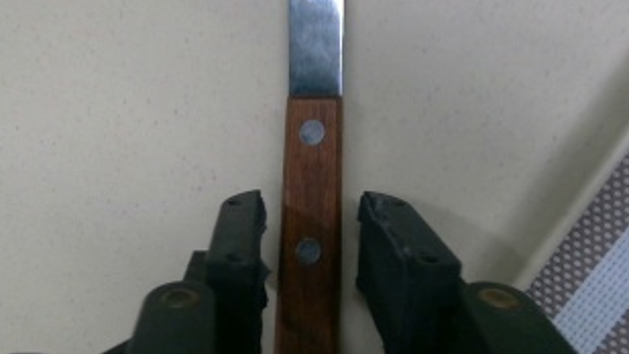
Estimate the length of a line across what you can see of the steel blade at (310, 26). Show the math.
Real span ≈ 1.3 cm
Edges: (290, 26), (342, 26)
Span in pixels = 342 - 290 = 52 px
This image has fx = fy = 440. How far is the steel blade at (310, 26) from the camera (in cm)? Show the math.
Depth = focal length · real span / span in pixels = 440 · 1.3 / 52 = 11.0 cm
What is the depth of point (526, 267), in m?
0.102
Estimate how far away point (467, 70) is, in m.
0.109
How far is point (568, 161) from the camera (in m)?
0.099
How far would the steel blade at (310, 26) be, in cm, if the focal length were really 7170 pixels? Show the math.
Depth = focal length · real span / span in pixels = 7170 · 1.3 / 52 = 179.2 cm
